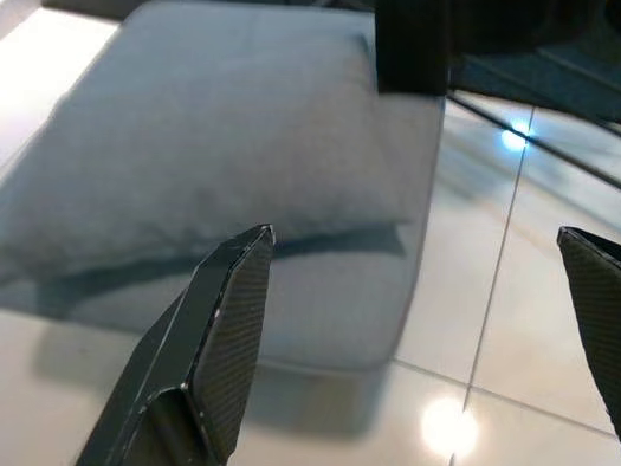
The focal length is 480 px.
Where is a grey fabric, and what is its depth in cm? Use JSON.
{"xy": [167, 155], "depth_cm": 45.7}
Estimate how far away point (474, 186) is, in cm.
92.5
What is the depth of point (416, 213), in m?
0.496
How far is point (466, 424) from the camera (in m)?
0.697
